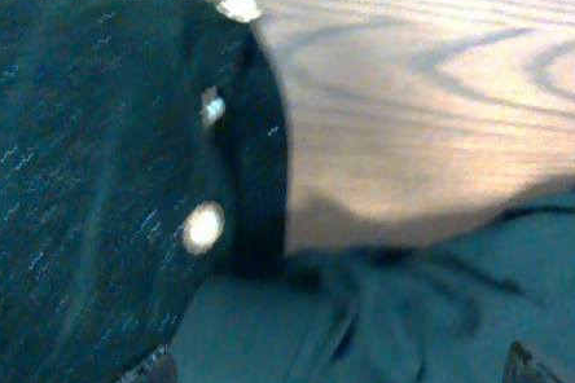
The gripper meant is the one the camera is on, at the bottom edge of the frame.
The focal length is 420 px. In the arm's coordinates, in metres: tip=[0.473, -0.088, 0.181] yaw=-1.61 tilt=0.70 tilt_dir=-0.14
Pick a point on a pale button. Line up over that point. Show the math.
Pale button: at (203, 225)
Where the gripper would land: (305, 334)
Offset right in the picture ~ -0.057 m
Offset up in the picture ~ 0.058 m
Picture right, in the arm's axes = (cos(yaw), sin(yaw)) = (cos(-1.61), sin(-1.61)) = (-0.039, -0.999)
Picture up, in the arm's axes = (-sin(yaw), cos(yaw)) = (0.999, -0.039)
Move = offset right * picture right + offset up * picture up = -0.057 * (-0.039, -0.999) + 0.058 * (0.999, -0.039) = (0.060, 0.055) m
Goal = tip + move = (0.473, -0.088) + (0.060, 0.055) = (0.533, -0.033) m
Length of the move = sqrt(0.060**2 + 0.055**2) = 0.081 m
Lined up before moving (within 0.02 m)? 0.081 >= 0.02, so no
